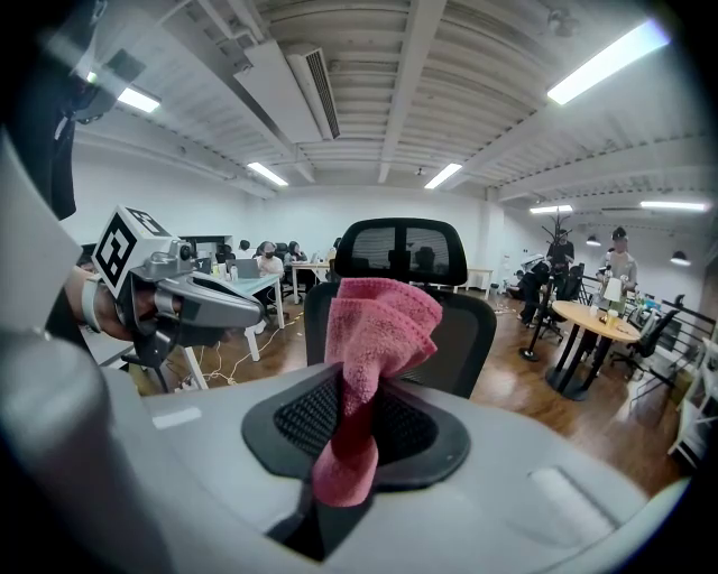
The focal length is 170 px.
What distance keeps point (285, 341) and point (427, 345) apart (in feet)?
6.984

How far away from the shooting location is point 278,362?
4.993ft

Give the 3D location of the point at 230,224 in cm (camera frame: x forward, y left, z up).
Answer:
(326.9, 301.6, 140.7)

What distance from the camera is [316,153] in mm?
2708

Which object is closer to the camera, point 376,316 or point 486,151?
point 376,316

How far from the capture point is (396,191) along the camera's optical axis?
12.004ft

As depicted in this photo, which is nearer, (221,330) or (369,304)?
(369,304)

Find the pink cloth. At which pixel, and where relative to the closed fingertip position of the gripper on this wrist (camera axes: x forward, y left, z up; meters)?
[376,338], offset (-0.016, -0.016, 0.024)

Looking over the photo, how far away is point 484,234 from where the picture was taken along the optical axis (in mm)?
3693

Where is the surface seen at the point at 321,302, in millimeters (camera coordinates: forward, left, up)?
(475, 110, -49)

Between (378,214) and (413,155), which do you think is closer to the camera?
(413,155)

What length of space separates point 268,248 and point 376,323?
246.1 cm

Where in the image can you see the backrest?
(477, 338)

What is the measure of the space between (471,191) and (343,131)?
3.390m

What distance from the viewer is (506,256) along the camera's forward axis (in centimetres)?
362.7

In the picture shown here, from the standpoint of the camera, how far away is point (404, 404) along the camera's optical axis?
0.214 ft

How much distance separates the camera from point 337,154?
278.8 centimetres

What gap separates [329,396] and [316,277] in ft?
10.556

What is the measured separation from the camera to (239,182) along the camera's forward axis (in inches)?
108.75
